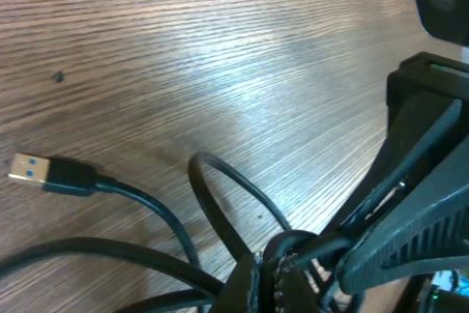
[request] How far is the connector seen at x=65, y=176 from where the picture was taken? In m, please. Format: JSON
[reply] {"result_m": 0.147}
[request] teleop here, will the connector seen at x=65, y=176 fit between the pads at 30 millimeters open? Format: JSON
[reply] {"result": true}
